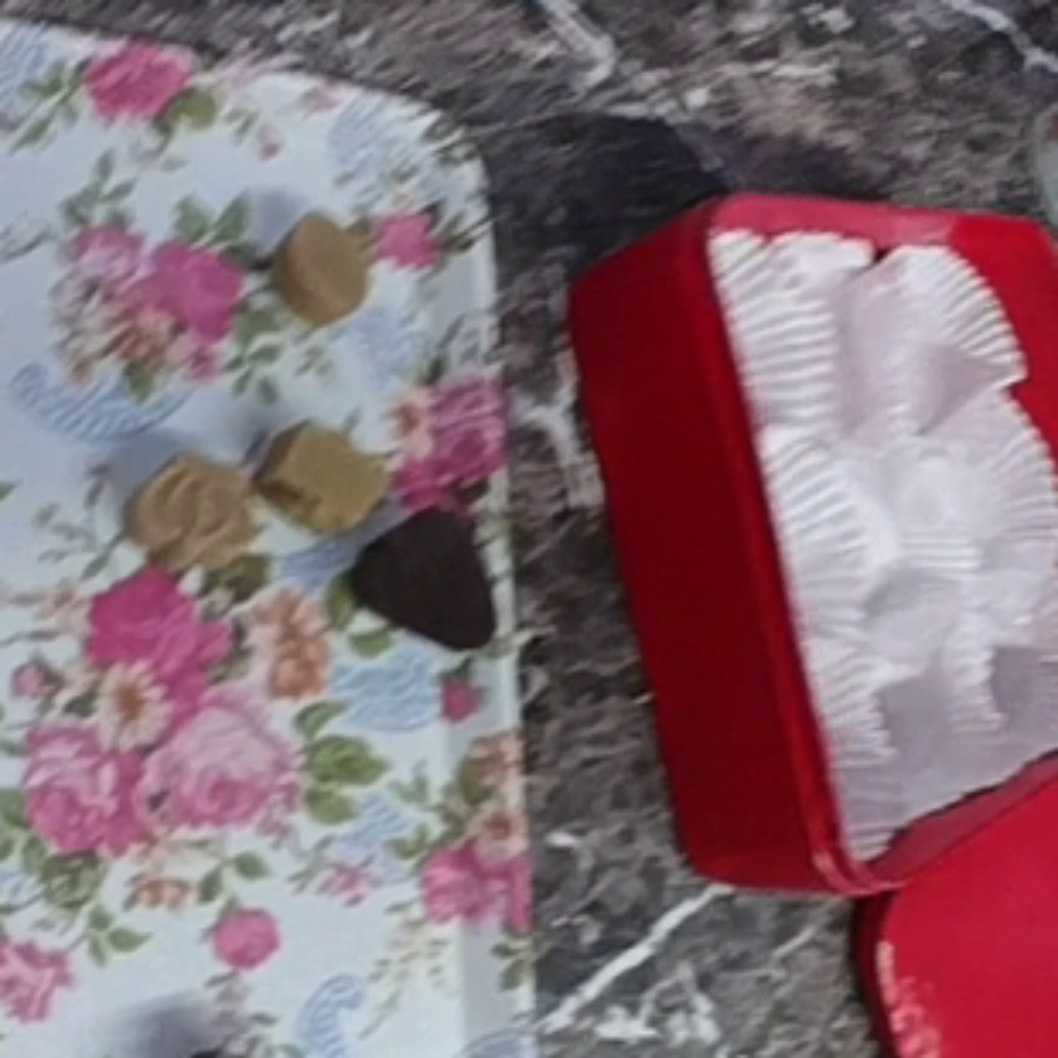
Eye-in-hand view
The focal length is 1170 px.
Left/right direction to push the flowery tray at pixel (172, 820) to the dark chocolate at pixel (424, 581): right.
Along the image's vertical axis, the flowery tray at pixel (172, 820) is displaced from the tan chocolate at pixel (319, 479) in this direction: down.
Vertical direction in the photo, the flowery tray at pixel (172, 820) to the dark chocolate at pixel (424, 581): up.
